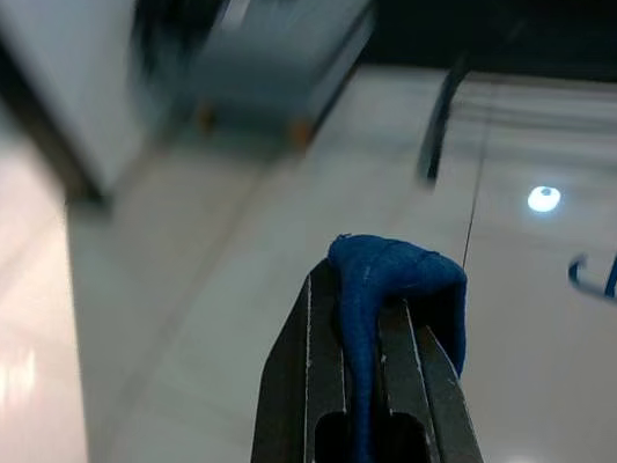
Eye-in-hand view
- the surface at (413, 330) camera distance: 3.2 inches.
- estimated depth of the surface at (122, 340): 37.0 inches.
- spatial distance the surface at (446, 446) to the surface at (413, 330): 0.8 inches.
